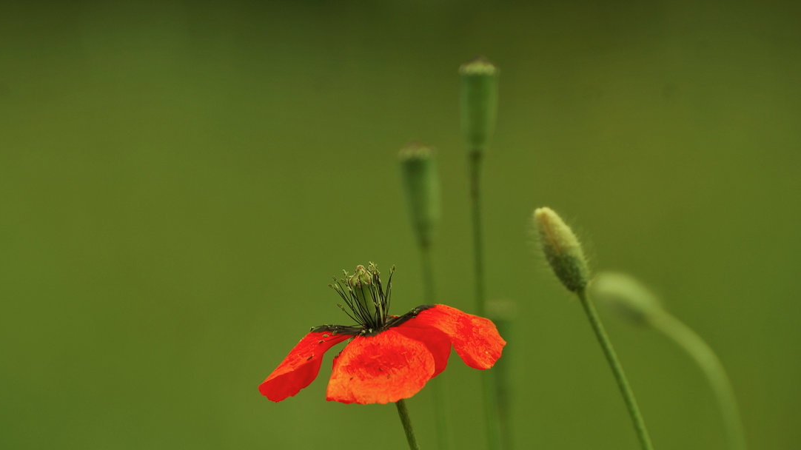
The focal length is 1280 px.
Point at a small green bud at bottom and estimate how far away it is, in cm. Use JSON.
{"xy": [561, 249], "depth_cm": 26.7}
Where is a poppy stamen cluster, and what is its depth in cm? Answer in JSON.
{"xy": [365, 297], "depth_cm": 26.8}
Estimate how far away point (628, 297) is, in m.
0.340
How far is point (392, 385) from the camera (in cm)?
23.6
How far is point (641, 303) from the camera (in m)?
0.342
